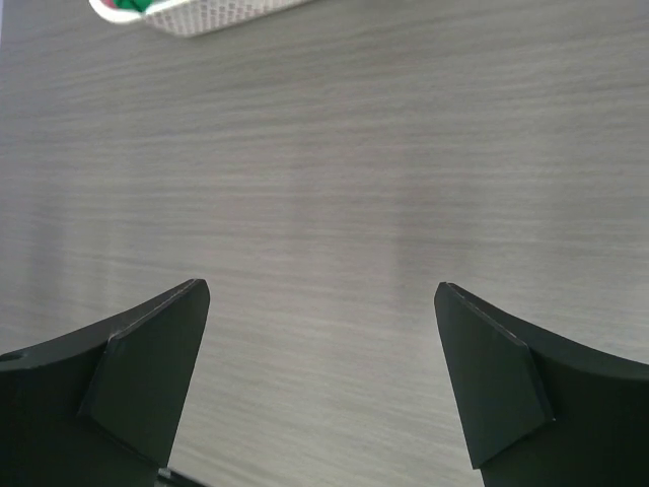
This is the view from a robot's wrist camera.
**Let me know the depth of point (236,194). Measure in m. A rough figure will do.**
0.41 m

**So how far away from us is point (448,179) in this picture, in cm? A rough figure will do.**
32 cm

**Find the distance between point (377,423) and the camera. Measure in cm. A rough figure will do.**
34 cm

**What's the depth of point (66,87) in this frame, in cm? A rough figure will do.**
55 cm

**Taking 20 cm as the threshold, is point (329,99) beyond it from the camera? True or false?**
true

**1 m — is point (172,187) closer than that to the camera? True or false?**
true

